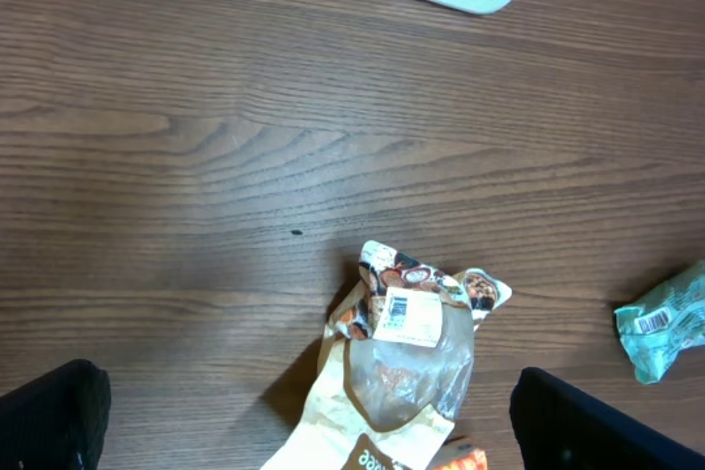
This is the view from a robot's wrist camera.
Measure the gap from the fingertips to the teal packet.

43.2 cm

